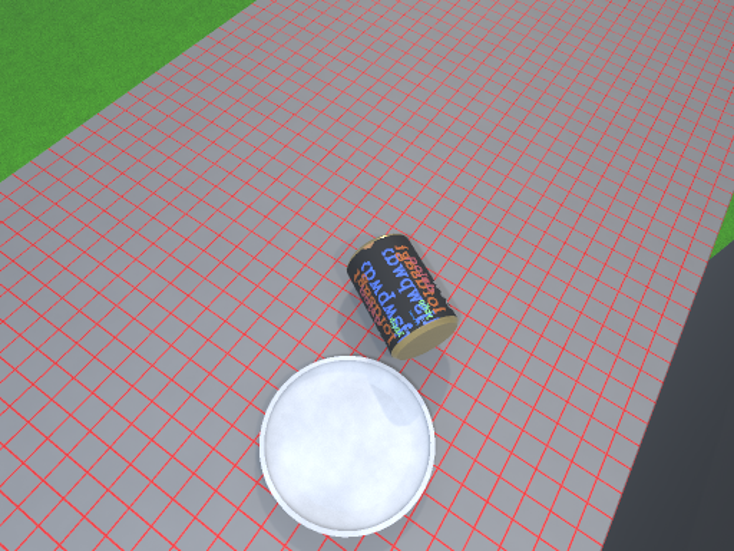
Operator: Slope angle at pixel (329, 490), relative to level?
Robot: 0 degrees.
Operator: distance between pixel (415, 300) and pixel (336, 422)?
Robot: 14 centimetres.
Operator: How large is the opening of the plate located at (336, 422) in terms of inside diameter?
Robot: 15 centimetres.
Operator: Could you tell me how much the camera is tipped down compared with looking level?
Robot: 60 degrees.
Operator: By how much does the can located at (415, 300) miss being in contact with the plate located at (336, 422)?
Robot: 1 centimetre.
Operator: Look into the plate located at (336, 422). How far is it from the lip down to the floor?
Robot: 1 centimetre.
